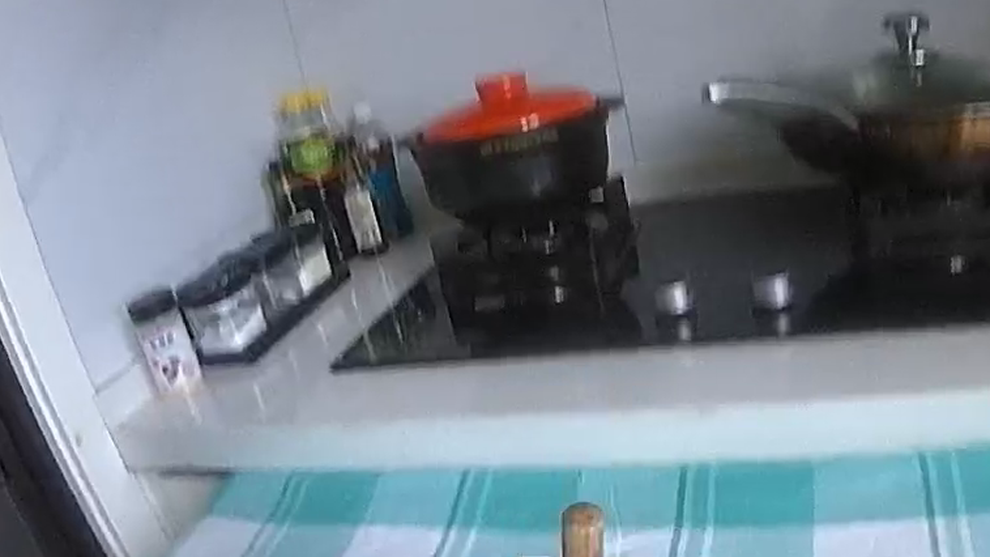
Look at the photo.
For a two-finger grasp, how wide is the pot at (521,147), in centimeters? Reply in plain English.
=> Looks like 20.4 cm.
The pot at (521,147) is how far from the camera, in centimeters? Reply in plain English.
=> Looks like 77.6 cm.
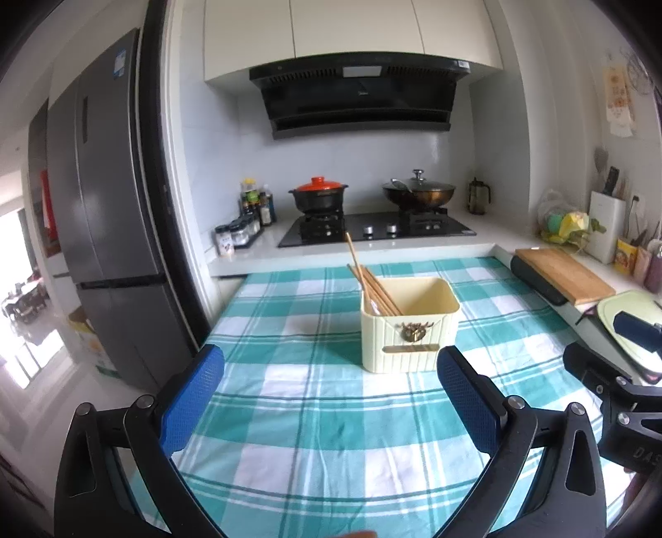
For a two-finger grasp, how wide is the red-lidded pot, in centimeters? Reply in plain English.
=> Looks like 20.0 cm.
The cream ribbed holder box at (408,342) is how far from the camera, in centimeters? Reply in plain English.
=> Looks like 38.4 cm.
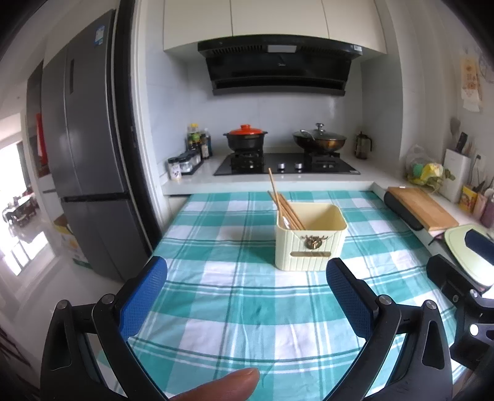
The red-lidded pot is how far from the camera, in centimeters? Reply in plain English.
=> Looks like 96.9 cm.
